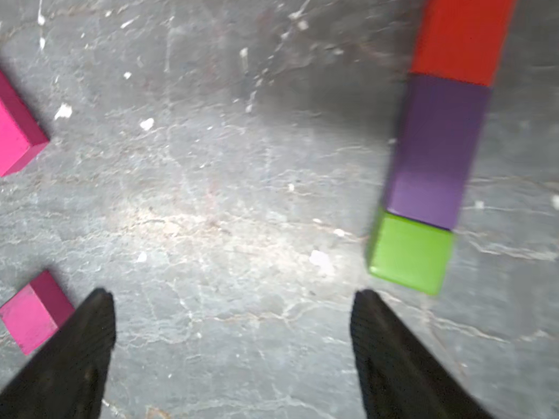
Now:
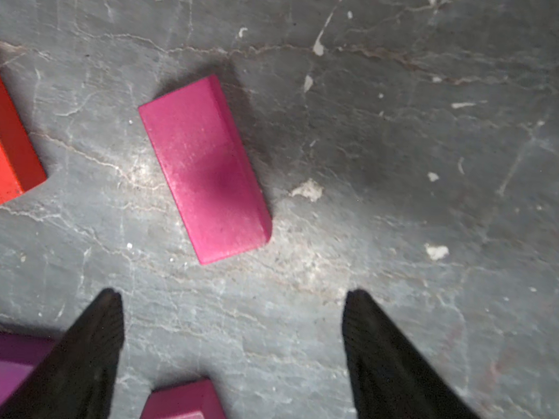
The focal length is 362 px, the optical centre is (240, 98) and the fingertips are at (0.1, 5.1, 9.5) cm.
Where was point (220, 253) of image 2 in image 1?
[11, 166]
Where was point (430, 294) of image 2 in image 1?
[154, 155]
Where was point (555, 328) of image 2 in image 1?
[232, 149]
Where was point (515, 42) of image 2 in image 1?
out of view
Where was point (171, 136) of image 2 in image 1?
out of view
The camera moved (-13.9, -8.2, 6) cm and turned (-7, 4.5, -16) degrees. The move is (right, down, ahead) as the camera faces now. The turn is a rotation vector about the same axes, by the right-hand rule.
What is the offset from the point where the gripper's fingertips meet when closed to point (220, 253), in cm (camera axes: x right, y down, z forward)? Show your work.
In image 1: (11, 166)
Lens distortion: small
With the camera's turn undone = (11, 166) rotated by (7, -4.5, 16) degrees = (-34, 51)
Parallax in x = -34 − 220 = -254 px
Pixels from centre = -34 − 240 = -274 px
Depth = (focal length × move right − pixels from centre × move ahead) / parallax = (362 × (-13.9) − (-274) × 6) / (-254) = (-5031.8 − (-1644)) / (-254) = -3387.8 / (-254) = 13.3 cm
Right of the camera ≈ -0.7 cm
Down from the camera ≈ 5.3 cm
From the fingertips = (right, down, depth) − fingertips = (-0.7, 5.3, 13.3) − (0.1, 5.1, 9.5) = (-0.8, 0.2, 3.8) cm
Between the fingers? no
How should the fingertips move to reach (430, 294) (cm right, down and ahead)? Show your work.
In image 1: (154, 155)
Lens distortion: small
With the camera's turn undone = (154, 155) rotated by (7, -4.5, 16) degrees = (118, 81)
Parallax in x = 118 − 430 = -312 px
Pixels from centre = 118 − 240 = -122 px
Depth = (focal length × move right − pixels from centre × move ahead) / parallax = (362 × (-13.9) − (-122) × 6) / (-312) = (-5031.8 − (-732)) / (-312) = -4299.8 / (-312) = 13.8 cm
Right of the camera ≈ 7.3 cm
Down from the camera ≈ 7.0 cm
From the fingertips = (right, down, depth) − fingertips = (7.3, 7.0, 13.8) − (0.1, 5.1, 9.5) = (7.2, 1.9, 4.3) cm
Between the fingers? no
